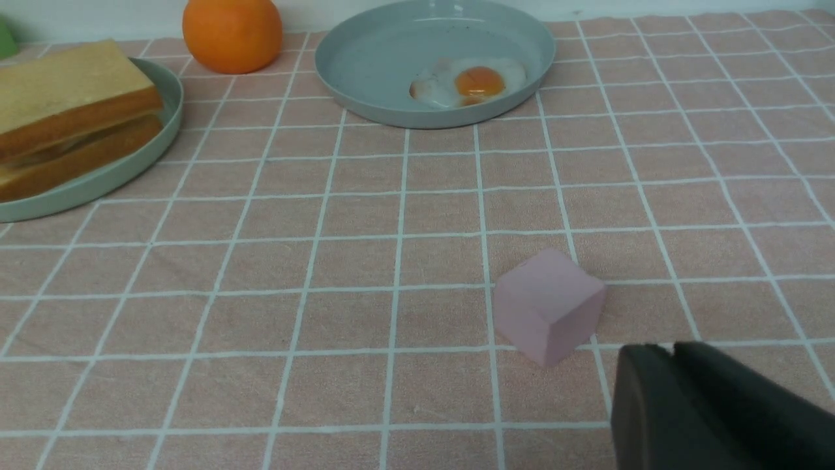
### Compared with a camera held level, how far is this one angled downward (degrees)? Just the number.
43

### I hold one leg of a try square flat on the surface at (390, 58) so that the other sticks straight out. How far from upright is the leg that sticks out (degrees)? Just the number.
1

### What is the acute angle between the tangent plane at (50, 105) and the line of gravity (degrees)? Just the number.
86

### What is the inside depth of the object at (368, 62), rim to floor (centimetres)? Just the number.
1.5

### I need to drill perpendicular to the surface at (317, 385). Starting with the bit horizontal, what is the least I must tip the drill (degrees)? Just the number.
90

